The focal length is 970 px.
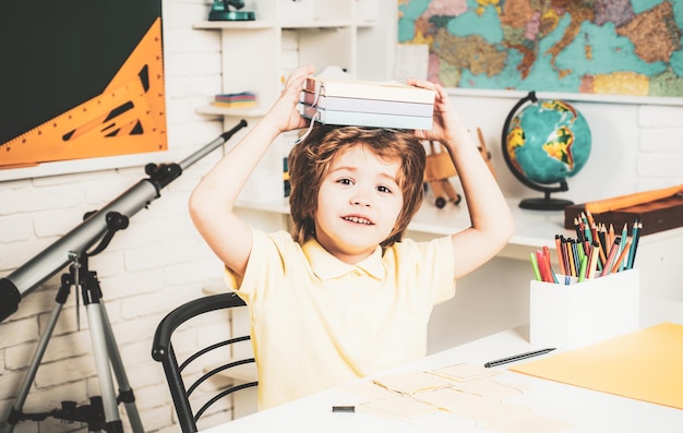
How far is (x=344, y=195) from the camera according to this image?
60.4 inches

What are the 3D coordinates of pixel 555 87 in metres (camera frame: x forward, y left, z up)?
(2.80, -0.62, 0.37)

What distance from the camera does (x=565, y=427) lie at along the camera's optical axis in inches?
46.0

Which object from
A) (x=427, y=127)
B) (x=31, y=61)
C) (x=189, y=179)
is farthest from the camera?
(x=189, y=179)

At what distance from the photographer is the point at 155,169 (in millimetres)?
2652

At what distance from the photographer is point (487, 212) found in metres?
1.64

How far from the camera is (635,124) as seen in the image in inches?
105

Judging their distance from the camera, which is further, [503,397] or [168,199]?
[168,199]

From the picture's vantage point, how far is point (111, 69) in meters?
2.72

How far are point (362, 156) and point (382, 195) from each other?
70 mm

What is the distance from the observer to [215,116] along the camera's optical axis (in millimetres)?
3047

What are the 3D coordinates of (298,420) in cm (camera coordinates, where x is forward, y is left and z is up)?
(120, 5, -25)

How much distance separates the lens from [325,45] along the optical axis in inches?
125

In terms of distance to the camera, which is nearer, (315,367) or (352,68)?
(315,367)

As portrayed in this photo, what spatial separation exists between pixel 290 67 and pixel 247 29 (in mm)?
321

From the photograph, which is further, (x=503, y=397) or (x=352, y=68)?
(x=352, y=68)

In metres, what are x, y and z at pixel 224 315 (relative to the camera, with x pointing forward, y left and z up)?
(3.16, 0.38, -0.32)

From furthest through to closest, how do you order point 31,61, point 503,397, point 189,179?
point 189,179, point 31,61, point 503,397

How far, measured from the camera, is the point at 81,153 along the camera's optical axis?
2.68m

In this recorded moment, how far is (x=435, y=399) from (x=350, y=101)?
0.46 metres

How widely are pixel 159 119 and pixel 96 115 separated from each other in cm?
22

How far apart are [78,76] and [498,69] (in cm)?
123

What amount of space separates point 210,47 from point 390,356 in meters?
1.69
